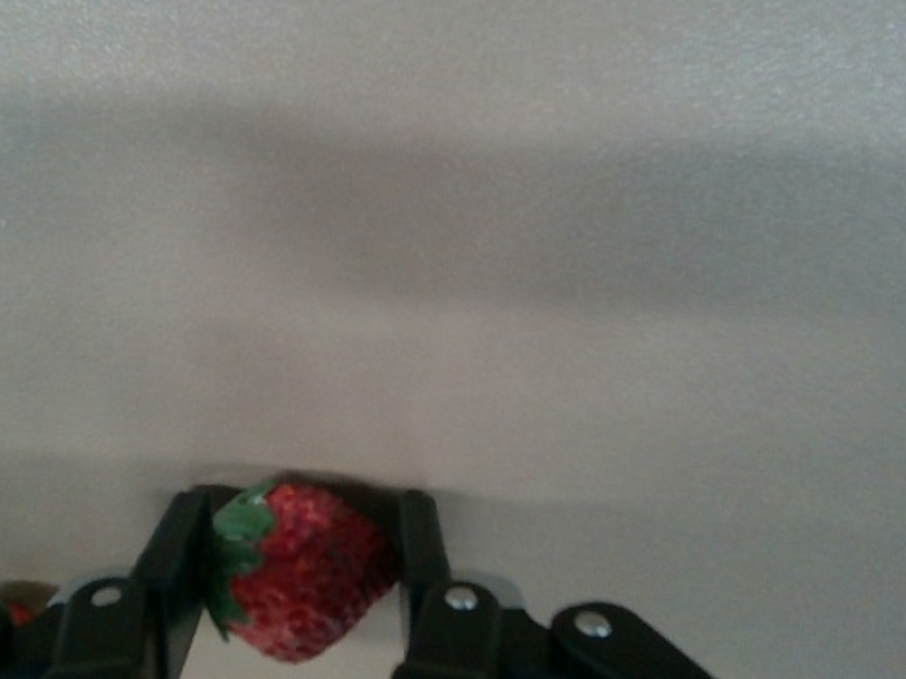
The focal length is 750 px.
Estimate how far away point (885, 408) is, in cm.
14.5
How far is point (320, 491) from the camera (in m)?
0.150
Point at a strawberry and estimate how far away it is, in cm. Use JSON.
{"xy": [299, 566], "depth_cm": 14.0}
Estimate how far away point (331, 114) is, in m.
0.136
